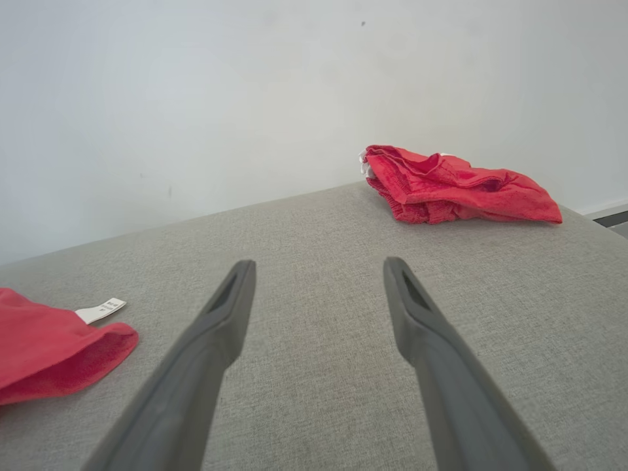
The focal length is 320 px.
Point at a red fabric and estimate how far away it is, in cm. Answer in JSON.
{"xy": [437, 191], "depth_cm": 28.3}
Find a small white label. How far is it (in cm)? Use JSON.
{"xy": [97, 313], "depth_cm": 26.0}
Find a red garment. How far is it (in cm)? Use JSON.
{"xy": [6, 350], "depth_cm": 19.5}
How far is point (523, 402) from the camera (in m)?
0.171
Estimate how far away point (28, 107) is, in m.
0.458
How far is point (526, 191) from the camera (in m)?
0.293
